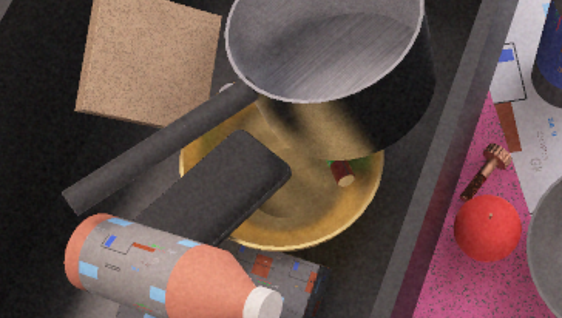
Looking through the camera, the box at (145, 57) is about 29.7 in away.
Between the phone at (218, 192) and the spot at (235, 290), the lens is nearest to the spot at (235, 290).
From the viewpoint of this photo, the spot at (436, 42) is 36.1 in away.
